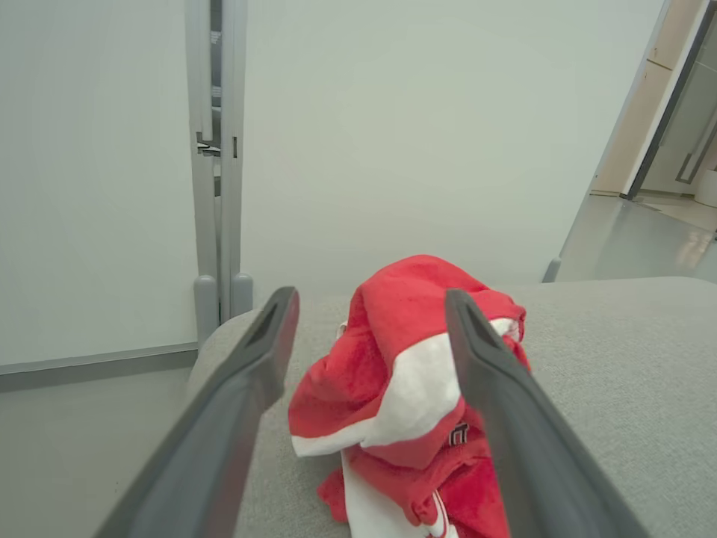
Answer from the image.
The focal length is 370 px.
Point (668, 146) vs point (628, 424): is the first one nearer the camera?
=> No
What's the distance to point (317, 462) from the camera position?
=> About 0.264 metres
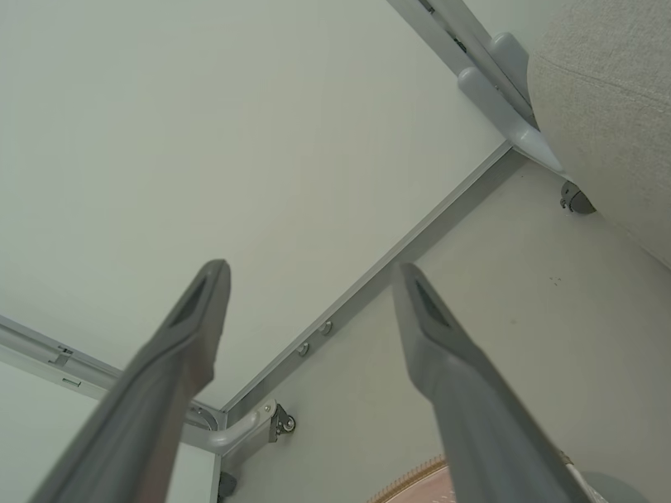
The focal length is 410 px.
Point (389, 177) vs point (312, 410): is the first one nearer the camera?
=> Yes
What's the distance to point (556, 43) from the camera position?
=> About 0.352 metres
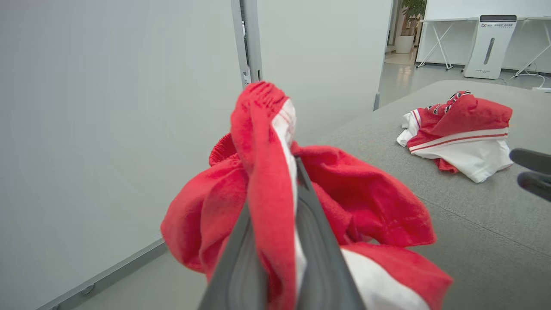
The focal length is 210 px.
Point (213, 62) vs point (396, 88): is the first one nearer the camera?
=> Yes
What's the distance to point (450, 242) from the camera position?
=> About 0.317 metres
